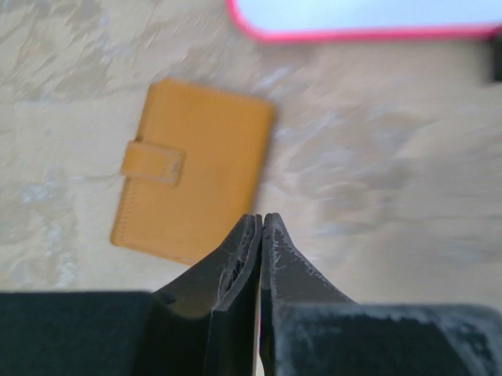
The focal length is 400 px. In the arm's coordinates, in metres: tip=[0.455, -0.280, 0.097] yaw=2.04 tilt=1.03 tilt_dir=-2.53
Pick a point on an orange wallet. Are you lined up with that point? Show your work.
Orange wallet: at (194, 156)
Spot straight below the gripper: (304, 226)
Gap right in the image: about -0.058 m
Gap up in the image: about 0.040 m
Image right, in the arm's axes = (cos(yaw), sin(yaw)) = (cos(2.04), sin(2.04)) = (-0.452, 0.892)
Image up, in the arm's axes = (-sin(yaw), cos(yaw)) = (-0.892, -0.452)
Move = gap right * image right + gap up * image up = -0.058 * (-0.452, 0.892) + 0.040 * (-0.892, -0.452) = (-0.009, -0.070) m
Goal = tip + move = (0.455, -0.280) + (-0.009, -0.070) = (0.446, -0.350) m
Length of the move = sqrt((-0.009)^2 + (-0.070)^2) = 0.071 m
Lined up (within 0.02 m)? 0.071 >= 0.02, so no
